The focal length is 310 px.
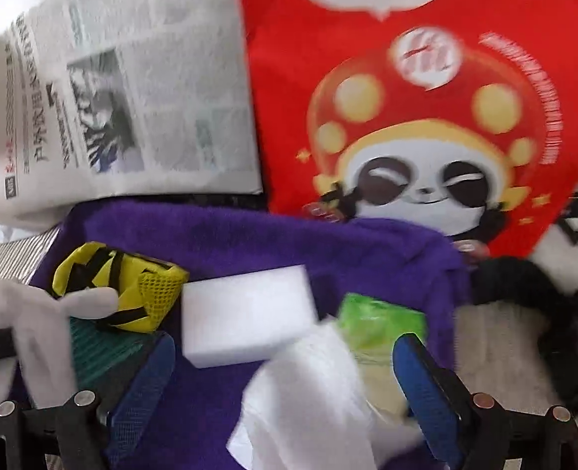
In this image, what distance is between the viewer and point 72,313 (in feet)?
0.467

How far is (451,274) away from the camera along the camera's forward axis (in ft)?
0.583

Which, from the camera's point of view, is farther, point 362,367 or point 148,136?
point 148,136

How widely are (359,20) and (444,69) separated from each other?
50 millimetres

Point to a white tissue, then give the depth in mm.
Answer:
[313,437], 108 mm

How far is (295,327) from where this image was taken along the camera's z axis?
16.6 centimetres

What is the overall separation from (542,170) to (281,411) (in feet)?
0.671

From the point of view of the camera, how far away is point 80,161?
8.65 inches

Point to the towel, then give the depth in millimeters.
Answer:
[203, 437], 152 millimeters

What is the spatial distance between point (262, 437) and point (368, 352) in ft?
0.249

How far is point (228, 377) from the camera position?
6.97 inches

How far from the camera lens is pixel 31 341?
118mm

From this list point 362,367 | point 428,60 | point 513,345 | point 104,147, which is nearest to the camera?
point 428,60

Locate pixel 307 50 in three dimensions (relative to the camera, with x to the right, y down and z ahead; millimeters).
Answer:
(10, -100, 145)

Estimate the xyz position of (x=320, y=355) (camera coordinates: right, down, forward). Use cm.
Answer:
(1.4, 5.3, 12.8)

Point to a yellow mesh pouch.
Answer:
(124, 287)

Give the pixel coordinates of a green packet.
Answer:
(378, 322)

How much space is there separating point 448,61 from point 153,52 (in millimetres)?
173

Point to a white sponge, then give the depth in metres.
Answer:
(248, 317), 0.172 metres

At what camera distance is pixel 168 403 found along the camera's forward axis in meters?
0.166

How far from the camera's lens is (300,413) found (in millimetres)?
116

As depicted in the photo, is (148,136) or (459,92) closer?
(459,92)
